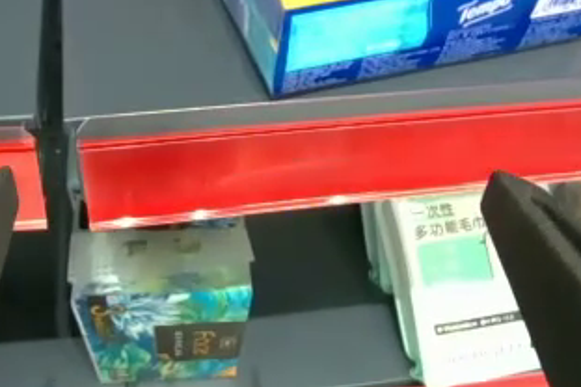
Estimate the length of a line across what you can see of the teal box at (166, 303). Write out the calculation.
Physical size ≈ 13.1 cm
Edge pixels: (73, 310), (250, 298)
Size in the image = sqrt((250 - 73)^2 + (310 - 298)^2) = 177 px
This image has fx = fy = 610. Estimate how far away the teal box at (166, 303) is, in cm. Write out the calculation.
Depth = focal length * physical size / size in the image = 610 * 13.1 / 177 = 45.1 cm
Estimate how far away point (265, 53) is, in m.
0.240
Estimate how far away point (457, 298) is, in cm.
61.4
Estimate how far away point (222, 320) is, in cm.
48.9
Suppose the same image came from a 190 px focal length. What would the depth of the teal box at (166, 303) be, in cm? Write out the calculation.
Depth = focal length * physical size / size in the image = 190 * 13.1 / 177 = 14.1 cm
